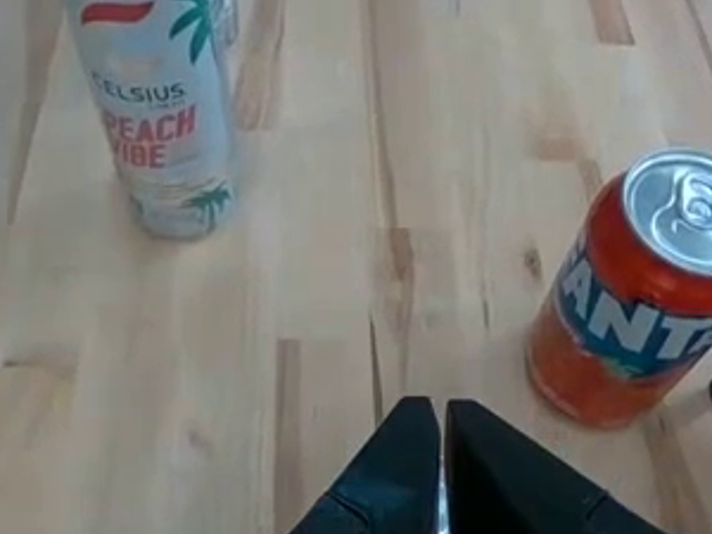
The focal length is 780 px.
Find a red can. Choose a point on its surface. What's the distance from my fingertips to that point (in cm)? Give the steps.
Where the fingertips would meet: pixel (457, 439), depth ≈ 10.9 cm
Red can: pixel (668, 262), depth ≈ 24.8 cm
Forward = object depth − fingertip depth = 24.8 − 10.9 = 13.9 cm
Right of the fingertips ≈ 8.1 cm
Down from the fingertips ≈ -3.3 cm
Distance = √(forward² + right² + down²) = √(13.9² + 8.1² + (-3.3)²) = 16.4 cm
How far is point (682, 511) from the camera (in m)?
0.331
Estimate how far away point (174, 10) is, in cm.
27.2
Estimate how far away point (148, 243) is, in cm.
38.0
